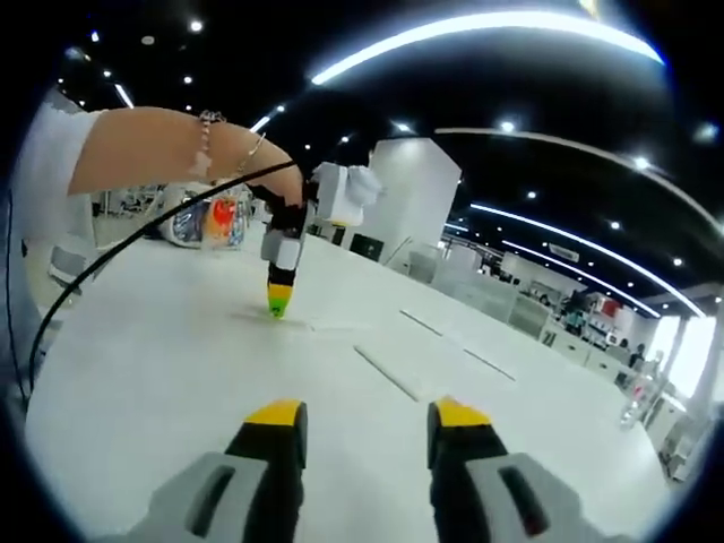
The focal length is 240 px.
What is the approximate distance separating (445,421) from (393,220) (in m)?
3.04

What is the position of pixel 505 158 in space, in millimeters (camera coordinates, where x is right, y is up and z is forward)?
(2021, 1863, 2618)

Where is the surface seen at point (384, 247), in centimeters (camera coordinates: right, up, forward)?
(25.5, 53.2, 302.8)

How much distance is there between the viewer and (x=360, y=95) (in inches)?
92.91

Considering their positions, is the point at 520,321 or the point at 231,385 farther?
the point at 520,321

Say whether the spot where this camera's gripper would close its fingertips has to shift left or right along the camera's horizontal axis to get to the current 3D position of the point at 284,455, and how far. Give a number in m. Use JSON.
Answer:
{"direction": "left", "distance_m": 0.038}

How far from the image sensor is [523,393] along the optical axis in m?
0.29

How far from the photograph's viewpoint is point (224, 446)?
10.0 cm

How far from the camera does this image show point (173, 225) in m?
0.37

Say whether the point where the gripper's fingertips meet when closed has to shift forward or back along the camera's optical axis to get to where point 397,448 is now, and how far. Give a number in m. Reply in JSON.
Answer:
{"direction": "forward", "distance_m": 0.021}

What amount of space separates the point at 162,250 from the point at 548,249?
6.38 metres

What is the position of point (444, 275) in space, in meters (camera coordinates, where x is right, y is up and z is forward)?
(0.451, 0.075, 1.298)

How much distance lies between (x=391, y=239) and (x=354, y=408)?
2.89 meters

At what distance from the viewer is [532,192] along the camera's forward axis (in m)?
3.02

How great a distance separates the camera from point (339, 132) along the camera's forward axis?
350.9 centimetres

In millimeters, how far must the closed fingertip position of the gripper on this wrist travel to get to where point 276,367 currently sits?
116

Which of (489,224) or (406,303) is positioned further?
(489,224)

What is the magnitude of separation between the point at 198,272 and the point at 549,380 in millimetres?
709

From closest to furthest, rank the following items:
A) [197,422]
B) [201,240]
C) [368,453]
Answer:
[197,422], [368,453], [201,240]

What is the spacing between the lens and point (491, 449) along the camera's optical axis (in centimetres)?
6.1

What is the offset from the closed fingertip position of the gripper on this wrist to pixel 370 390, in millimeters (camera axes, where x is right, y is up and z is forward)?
(-5, -42, 86)

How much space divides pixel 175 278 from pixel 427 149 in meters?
3.20

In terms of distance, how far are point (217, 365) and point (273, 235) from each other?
157 millimetres

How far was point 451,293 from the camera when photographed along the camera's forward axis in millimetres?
1249

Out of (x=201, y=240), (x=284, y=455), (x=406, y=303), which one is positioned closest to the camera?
(x=284, y=455)

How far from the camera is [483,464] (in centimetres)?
5.4
